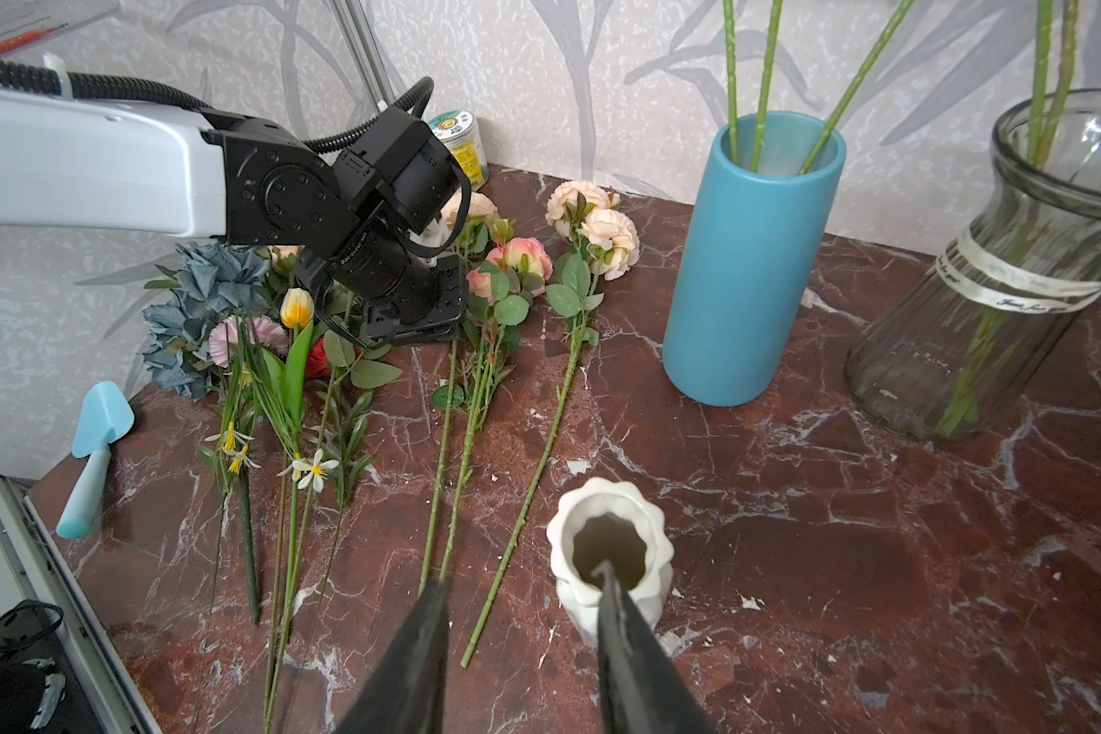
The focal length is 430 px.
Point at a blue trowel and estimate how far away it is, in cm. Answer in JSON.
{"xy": [105, 422], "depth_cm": 52.3}
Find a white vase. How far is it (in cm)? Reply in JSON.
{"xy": [639, 550], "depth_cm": 20.0}
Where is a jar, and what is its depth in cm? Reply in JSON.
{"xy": [455, 126], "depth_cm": 63.1}
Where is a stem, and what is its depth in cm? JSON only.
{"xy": [848, 94], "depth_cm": 24.1}
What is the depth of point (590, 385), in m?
0.444
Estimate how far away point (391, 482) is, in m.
0.423
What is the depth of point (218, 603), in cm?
38.6
